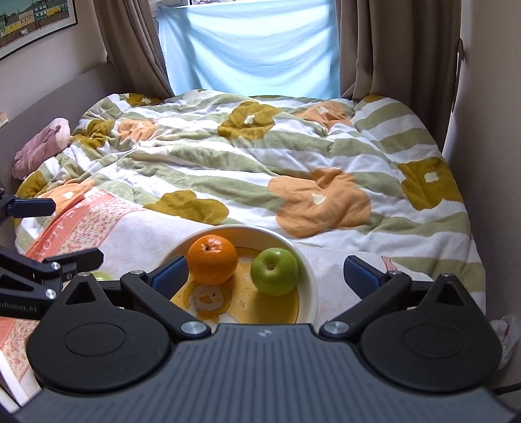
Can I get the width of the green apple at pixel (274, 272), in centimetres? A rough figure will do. 5cm.
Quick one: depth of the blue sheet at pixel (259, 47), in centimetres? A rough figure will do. 122cm.
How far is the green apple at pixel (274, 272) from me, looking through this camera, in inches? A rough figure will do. 10in.
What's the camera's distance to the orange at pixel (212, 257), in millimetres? 260mm.
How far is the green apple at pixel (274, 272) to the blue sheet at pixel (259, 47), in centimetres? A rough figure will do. 138cm.
